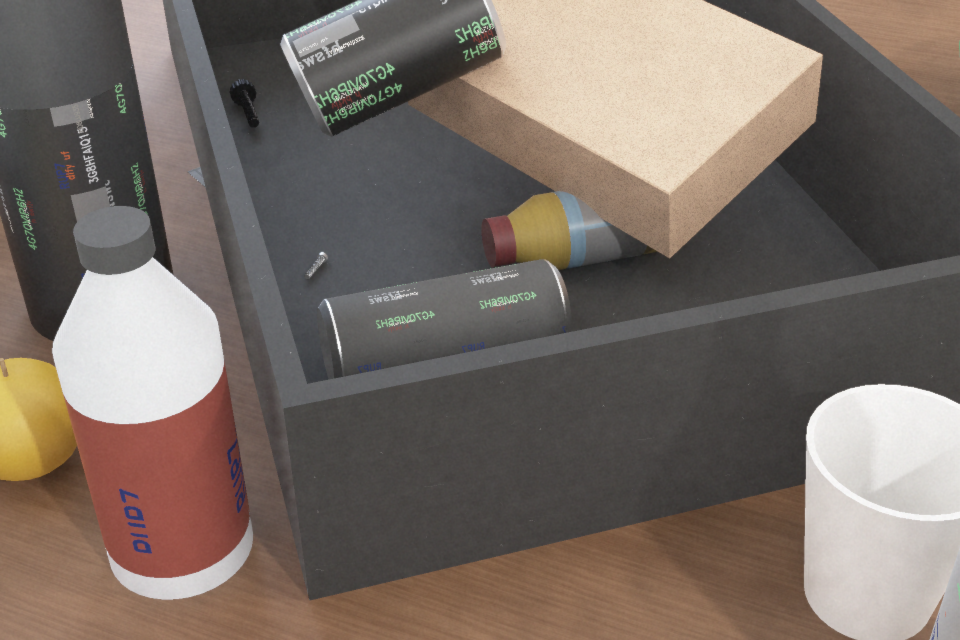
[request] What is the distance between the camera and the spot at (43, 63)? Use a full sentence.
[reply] Measured from the camera, the spot at (43, 63) is 637 millimeters away.
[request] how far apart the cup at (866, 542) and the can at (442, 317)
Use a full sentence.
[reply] The real-world distance between the cup at (866, 542) and the can at (442, 317) is approximately 255 millimeters.
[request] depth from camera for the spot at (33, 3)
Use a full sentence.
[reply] The z-distance from the camera to the spot at (33, 3) is 619 millimeters.
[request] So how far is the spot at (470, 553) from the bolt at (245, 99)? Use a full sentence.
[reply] The segment joining the spot at (470, 553) and the bolt at (245, 99) has a length of 467 millimeters.
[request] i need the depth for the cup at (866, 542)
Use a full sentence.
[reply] The cup at (866, 542) is at a depth of 529 millimeters.
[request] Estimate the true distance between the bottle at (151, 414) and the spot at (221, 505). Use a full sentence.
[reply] The distance from the bottle at (151, 414) to the spot at (221, 505) is 71 millimeters.
